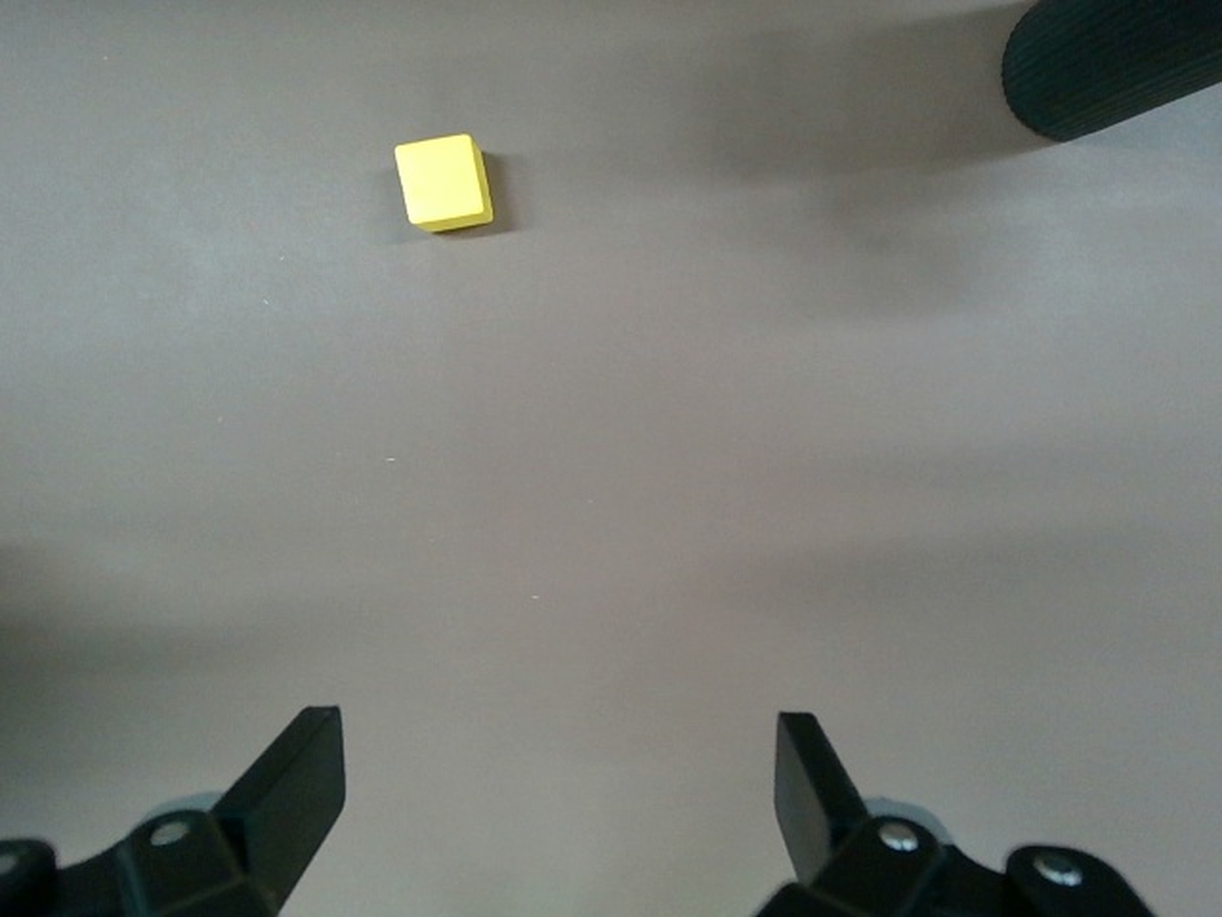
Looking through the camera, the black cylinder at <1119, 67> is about 39.6 cm away.
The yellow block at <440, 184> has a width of 5.5 cm.
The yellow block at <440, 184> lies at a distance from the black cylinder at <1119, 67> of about 39.4 cm.
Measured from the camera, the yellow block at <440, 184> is 47.1 cm away.
